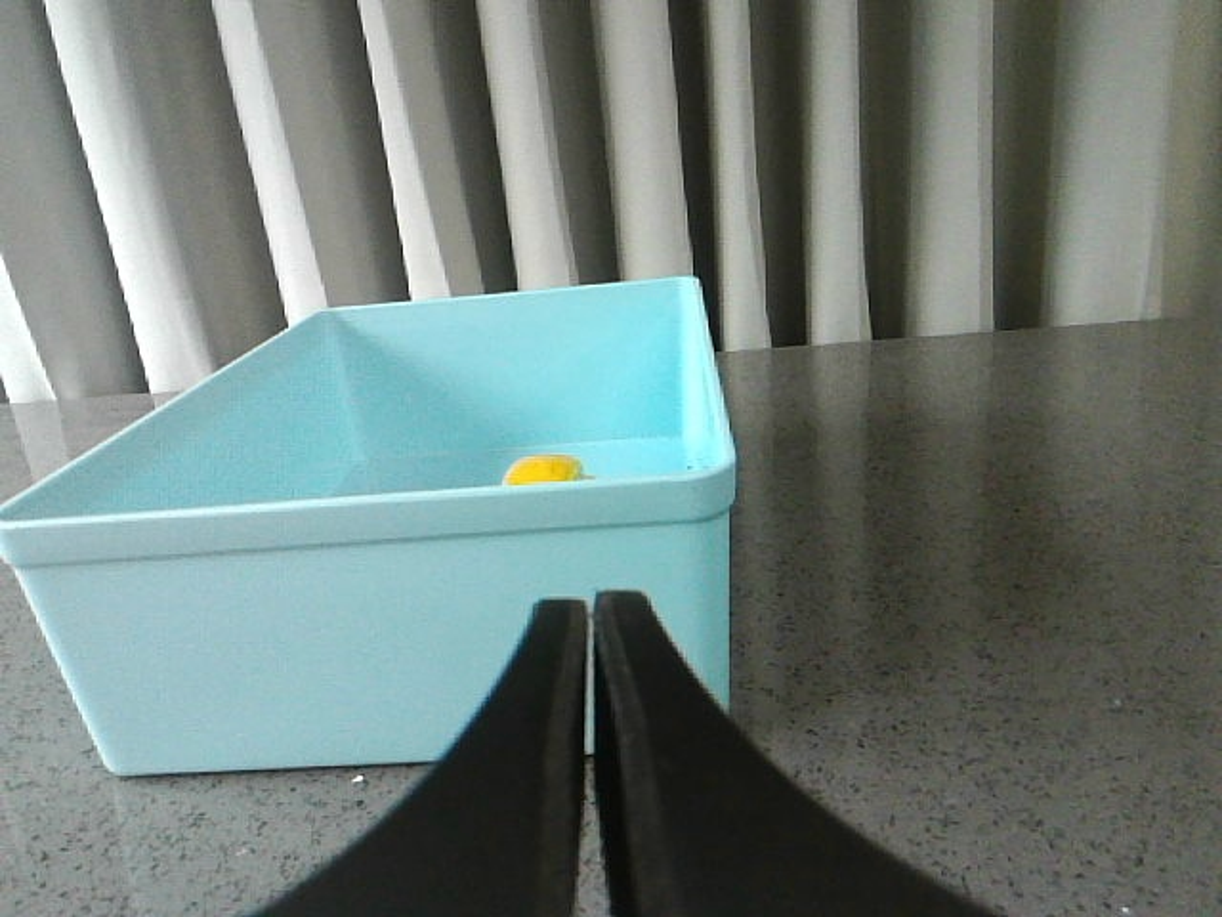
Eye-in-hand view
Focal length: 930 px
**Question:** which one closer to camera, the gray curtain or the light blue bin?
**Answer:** The light blue bin

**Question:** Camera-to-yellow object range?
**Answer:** 45.6 cm

